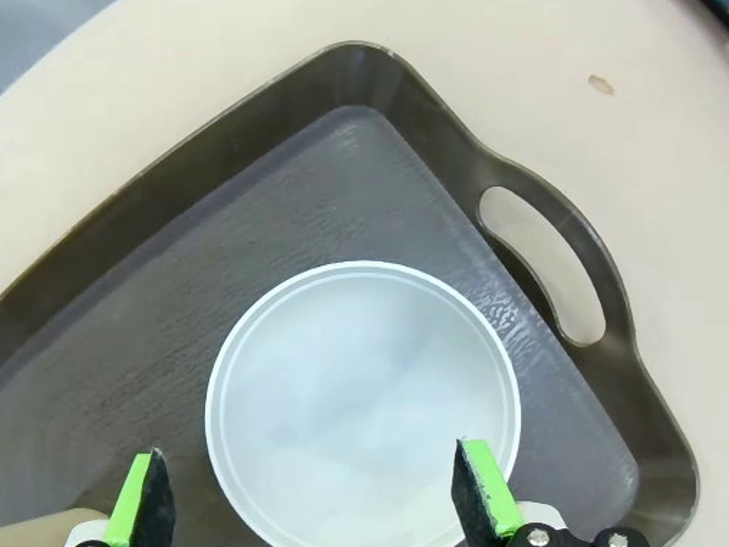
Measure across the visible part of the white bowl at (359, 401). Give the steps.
True size ≈ 11.5 cm
Edge pixels: (266, 542), (454, 290)
Size in the image = √((454 - 266)² + (542 - 290)²) = 314 px
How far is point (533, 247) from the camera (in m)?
0.24
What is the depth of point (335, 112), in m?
0.26
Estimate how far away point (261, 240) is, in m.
0.25
